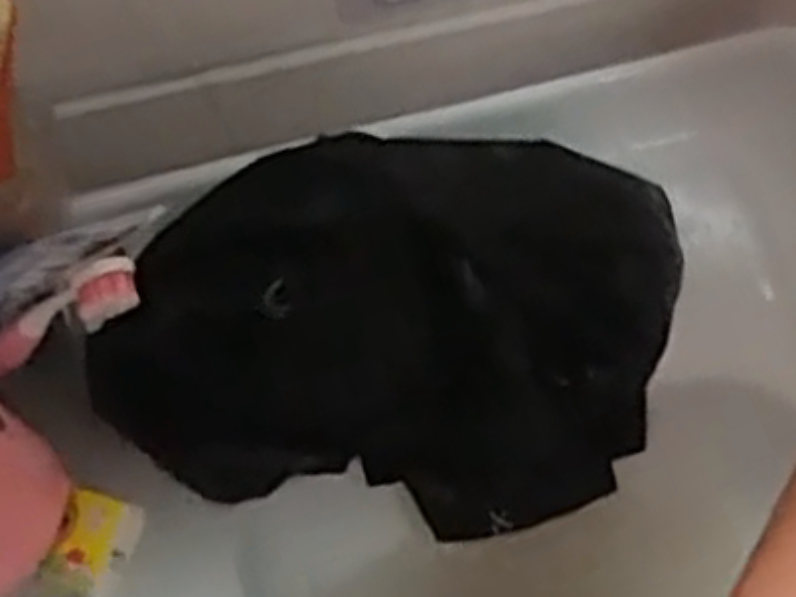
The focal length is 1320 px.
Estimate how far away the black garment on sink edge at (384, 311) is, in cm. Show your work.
Opposite edges: (83, 341), (669, 341)
True span ≈ 28.6 cm
Span in the image = 669 - 83 = 586 px
Distance = focal length × true span / span in the image = 1320 × 28.6 / 586 = 64.4 cm
